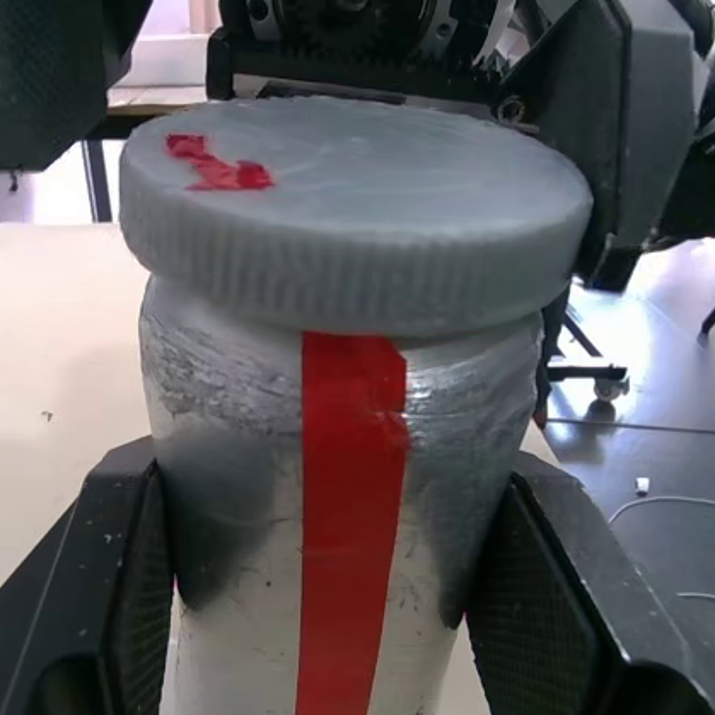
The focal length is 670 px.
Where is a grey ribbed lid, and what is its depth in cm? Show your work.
Pixel: (355, 195)
Opposite edges: (121, 192), (579, 241)
Size in the image = √((579 − 121)² + (241 − 192)²) = 461 px
True size ≈ 4.4 cm
Distance from the camera = focal length × true size / size in the image = 670 × 4.4 / 461 = 6.4 cm
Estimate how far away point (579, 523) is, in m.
0.069
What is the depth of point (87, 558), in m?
0.066
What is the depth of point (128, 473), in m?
0.077
